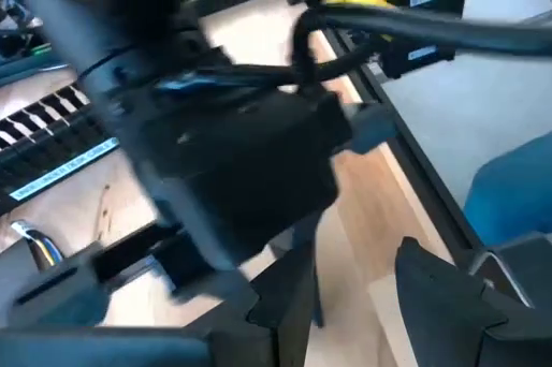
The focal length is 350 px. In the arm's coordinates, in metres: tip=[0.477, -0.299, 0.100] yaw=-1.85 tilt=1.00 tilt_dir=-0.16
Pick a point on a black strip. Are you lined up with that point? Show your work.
Black strip: pixel (460, 237)
Spot straight below the gripper: (371, 341)
Error right in the picture ≈ 0.059 m
Error up in the picture ≈ 0.056 m
Picture right, in the arm's axes = (cos(yaw), sin(yaw)) = (cos(-1.85), sin(-1.85)) = (-0.276, -0.961)
Picture up, in the arm's axes = (-sin(yaw), cos(yaw)) = (0.961, -0.276)
Move = error right · picture right + error up · picture up = 0.059 · (-0.276, -0.961) + 0.056 · (0.961, -0.276) = (0.038, -0.072) m
New position = tip + move = (0.477, -0.299) + (0.038, -0.072) = (0.515, -0.371) m
Length of the move = √(0.038² + (-0.072)²) = 0.081 m
Lined up (within 0.02 m)? 0.081 ≥ 0.02, so no
